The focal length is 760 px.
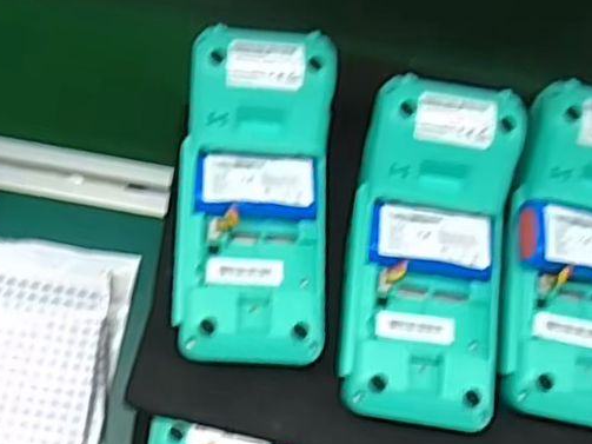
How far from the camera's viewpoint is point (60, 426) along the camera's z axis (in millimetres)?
511

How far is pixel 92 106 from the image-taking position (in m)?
1.370

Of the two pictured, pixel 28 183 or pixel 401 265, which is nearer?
pixel 401 265

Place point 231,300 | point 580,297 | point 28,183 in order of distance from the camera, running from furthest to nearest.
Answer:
point 28,183, point 580,297, point 231,300

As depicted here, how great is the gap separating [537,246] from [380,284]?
82 mm

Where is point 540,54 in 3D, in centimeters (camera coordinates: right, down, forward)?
(28.8, -19.7, 90.8)

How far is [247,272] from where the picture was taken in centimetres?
40.6

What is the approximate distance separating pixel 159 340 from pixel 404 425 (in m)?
0.133

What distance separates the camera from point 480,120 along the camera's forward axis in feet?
1.307

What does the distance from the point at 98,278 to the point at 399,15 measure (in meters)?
0.570

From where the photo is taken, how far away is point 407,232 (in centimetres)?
41.0

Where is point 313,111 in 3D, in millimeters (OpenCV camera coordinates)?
(9, -59, 408)

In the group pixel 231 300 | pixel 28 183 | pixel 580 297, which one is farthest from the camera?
pixel 28 183

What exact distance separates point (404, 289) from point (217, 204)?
0.364 feet

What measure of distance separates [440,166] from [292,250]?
91 millimetres

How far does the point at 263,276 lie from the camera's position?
0.407 meters

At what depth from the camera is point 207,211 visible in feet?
1.317

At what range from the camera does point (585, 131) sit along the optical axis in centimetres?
40.7

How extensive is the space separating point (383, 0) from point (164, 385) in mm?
681

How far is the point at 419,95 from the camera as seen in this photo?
0.398 m

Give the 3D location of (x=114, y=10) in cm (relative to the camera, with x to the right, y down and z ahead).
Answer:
(-32.3, -37.8, 133.1)

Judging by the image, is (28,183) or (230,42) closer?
(230,42)
